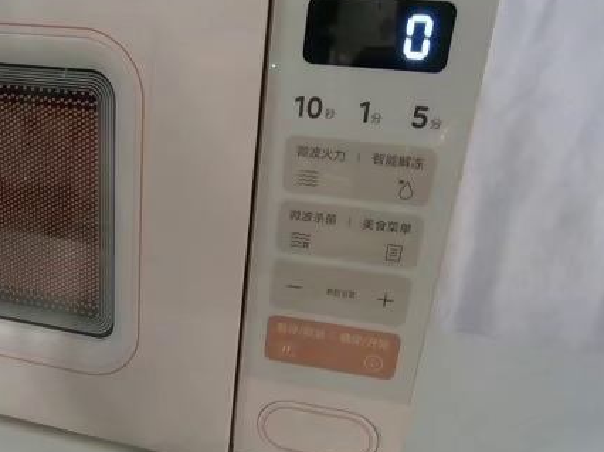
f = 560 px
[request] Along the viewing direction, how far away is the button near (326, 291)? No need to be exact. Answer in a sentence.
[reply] The distance between the lens and the button near (326, 291) is 24 centimetres.
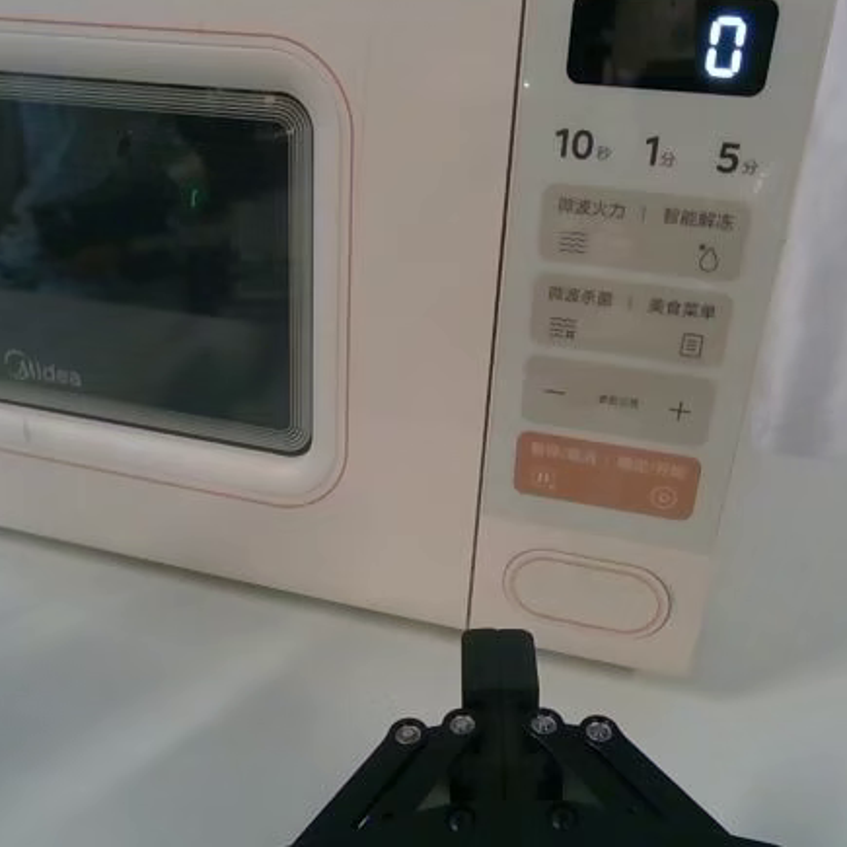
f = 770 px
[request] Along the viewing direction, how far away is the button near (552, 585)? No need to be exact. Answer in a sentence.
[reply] The distance between the lens and the button near (552, 585) is 27 centimetres.
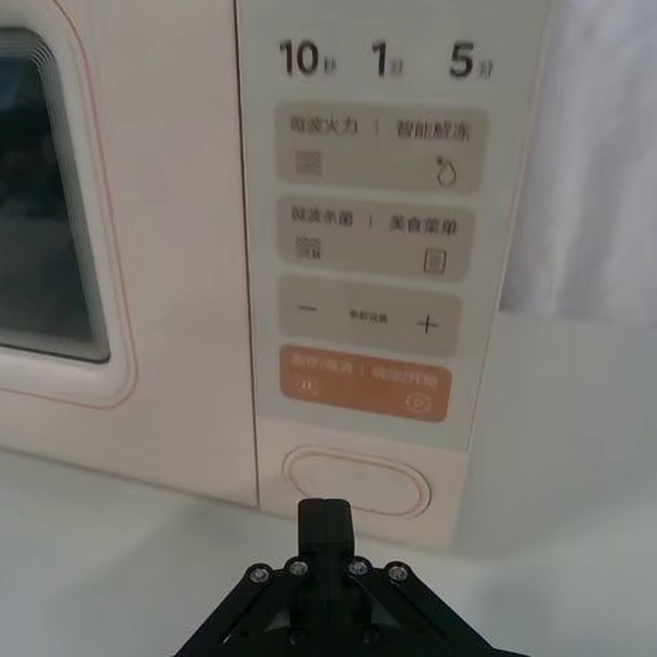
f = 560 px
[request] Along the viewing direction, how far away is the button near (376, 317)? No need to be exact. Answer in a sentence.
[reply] The distance between the lens and the button near (376, 317) is 18 centimetres.
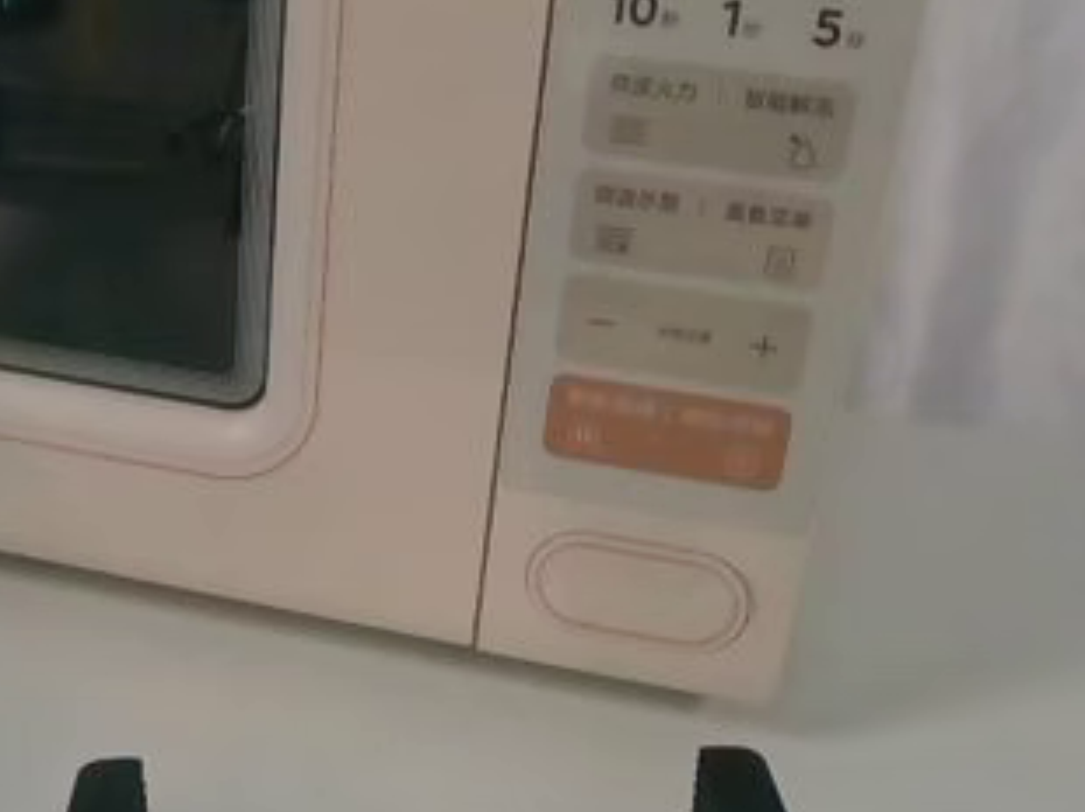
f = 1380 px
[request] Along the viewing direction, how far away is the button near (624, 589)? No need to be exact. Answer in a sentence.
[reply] The distance between the lens and the button near (624, 589) is 36 centimetres.
